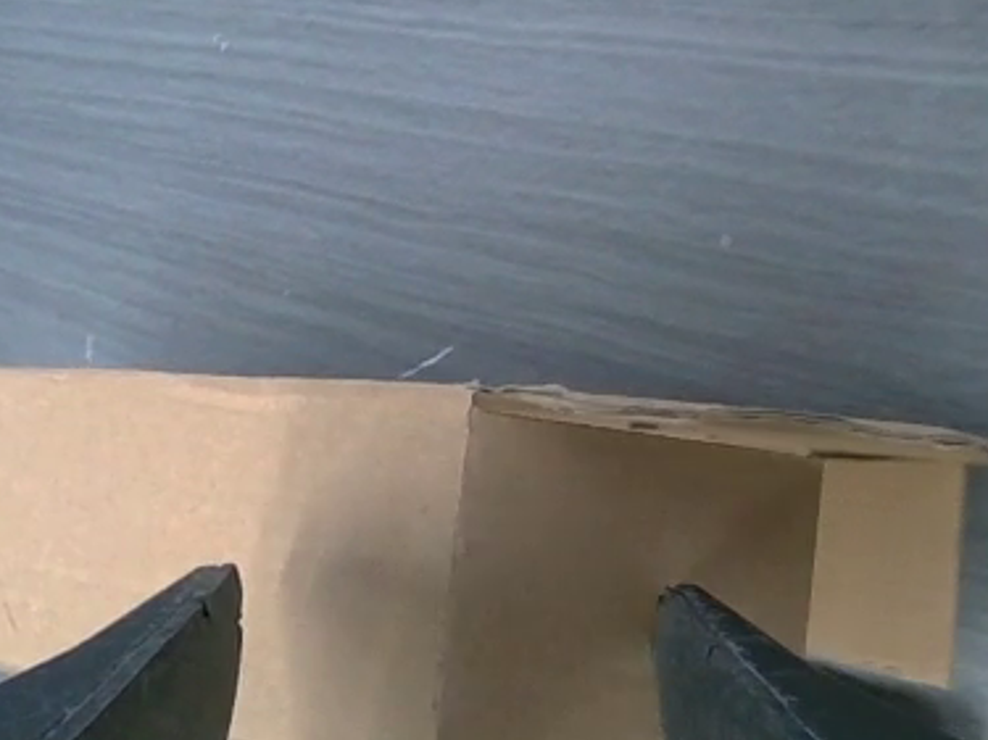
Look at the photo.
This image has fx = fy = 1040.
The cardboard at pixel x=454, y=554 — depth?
Roughly 14.0 centimetres.
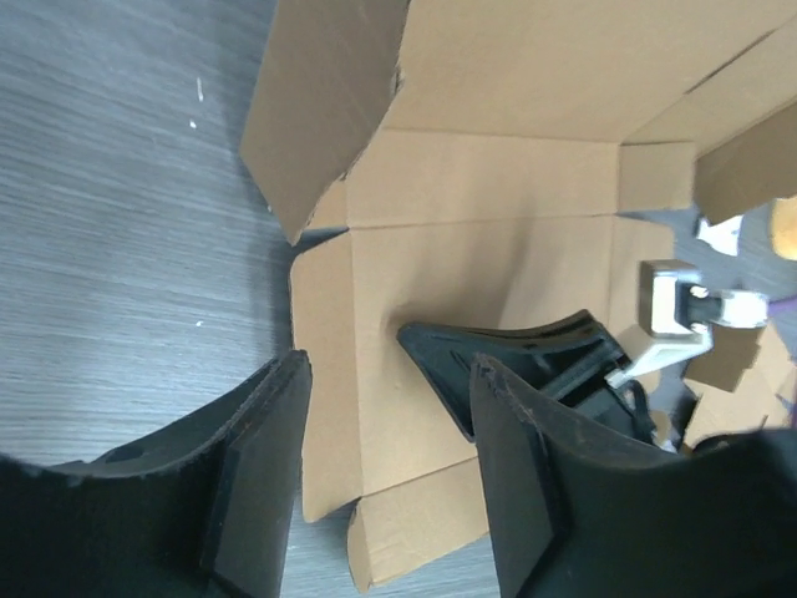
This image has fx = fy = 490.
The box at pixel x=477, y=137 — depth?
Roughly 33.5 centimetres.
